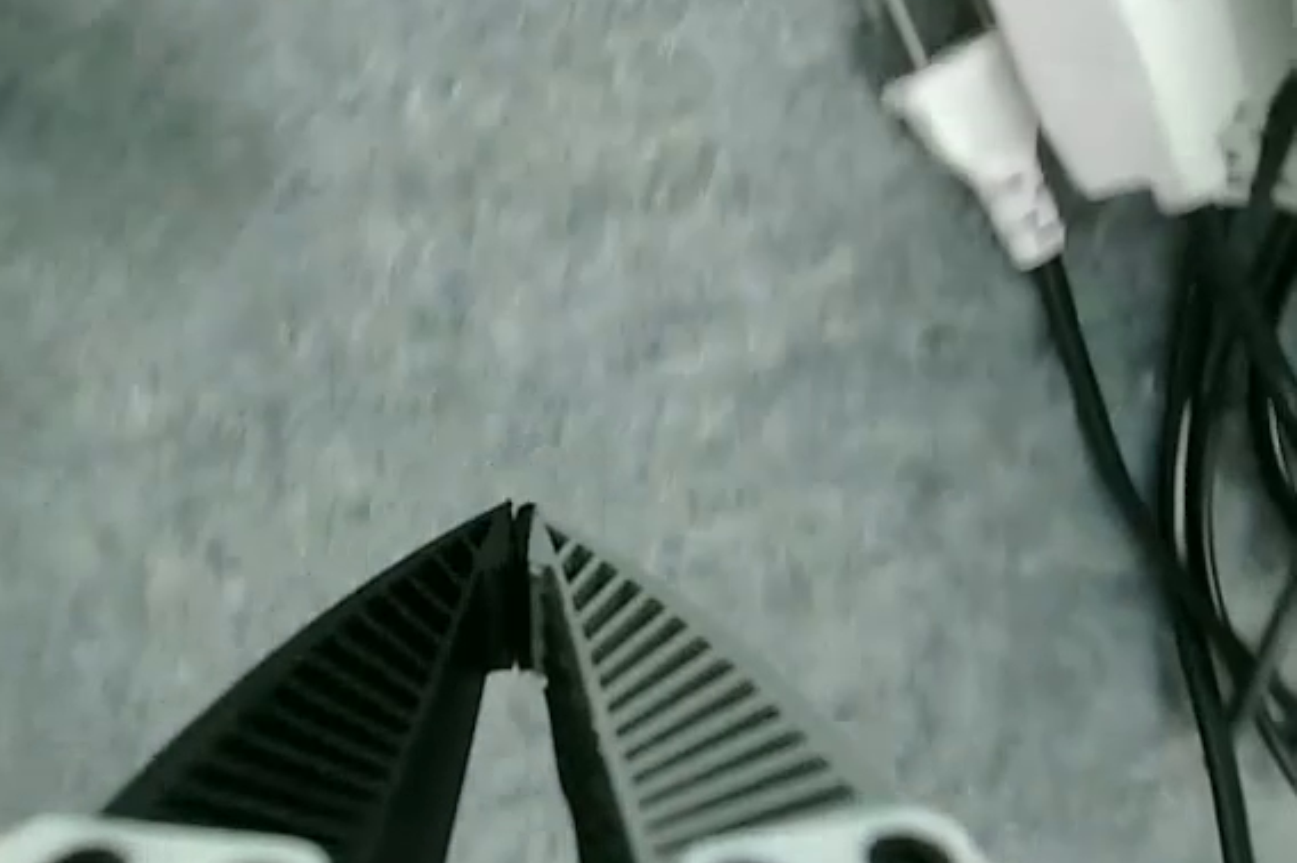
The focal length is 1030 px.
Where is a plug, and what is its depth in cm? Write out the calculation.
Pixel: (964, 101)
Edge pixels: (888, 4), (1060, 217)
Apparent size = √((1060 - 888)² + (217 - 4)²) = 274 px
True size ≈ 4.9 cm
Depth = focal length × true size / apparent size = 1030 × 4.9 / 274 = 18.4 cm
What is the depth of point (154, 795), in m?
0.08
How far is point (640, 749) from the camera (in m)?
0.09
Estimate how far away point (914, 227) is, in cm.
18.7
